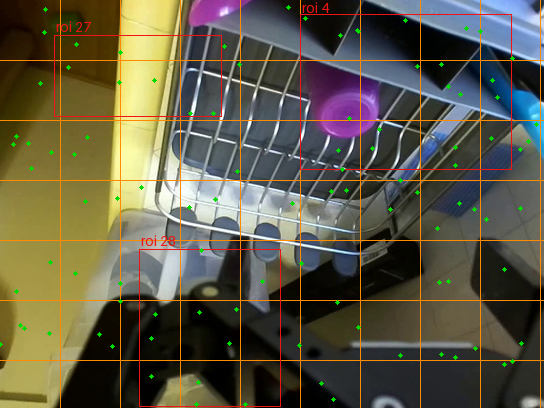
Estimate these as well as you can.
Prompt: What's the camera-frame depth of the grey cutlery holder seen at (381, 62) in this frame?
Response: 32.2 cm

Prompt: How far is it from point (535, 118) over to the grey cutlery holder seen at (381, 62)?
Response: 13.6 cm

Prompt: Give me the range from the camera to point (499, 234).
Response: 61.3 cm

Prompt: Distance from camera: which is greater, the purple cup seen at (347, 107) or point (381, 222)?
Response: point (381, 222)

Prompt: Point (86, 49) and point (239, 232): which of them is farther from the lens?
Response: point (86, 49)

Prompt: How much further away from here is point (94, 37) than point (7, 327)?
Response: 35.6 cm

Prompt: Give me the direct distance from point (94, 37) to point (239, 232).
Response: 115.5 cm

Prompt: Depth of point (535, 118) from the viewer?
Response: 33.3 cm

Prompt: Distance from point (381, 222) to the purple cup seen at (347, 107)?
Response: 27.7 cm

